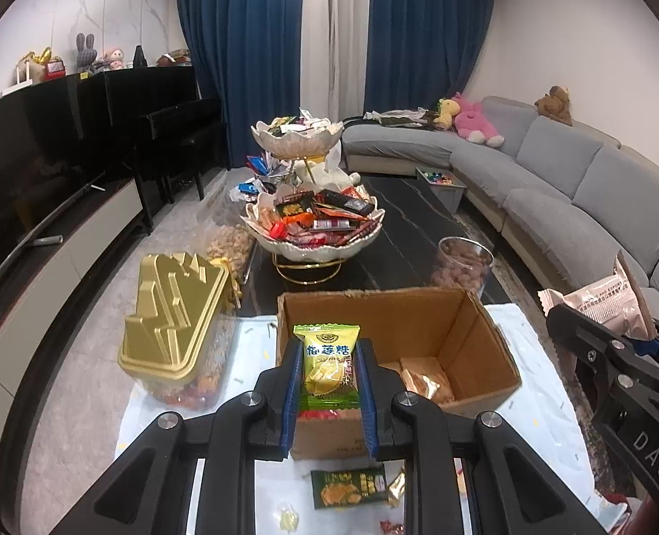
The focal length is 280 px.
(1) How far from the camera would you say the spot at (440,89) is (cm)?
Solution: Around 210.5cm.
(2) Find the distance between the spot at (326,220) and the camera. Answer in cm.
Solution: Around 50.5cm.
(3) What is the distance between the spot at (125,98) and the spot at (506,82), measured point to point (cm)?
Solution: Around 315.7cm.
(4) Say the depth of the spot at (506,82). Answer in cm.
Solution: Around 184.6cm.
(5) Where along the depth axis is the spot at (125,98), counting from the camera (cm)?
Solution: Around 114.7cm.
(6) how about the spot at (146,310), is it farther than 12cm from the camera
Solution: Yes.
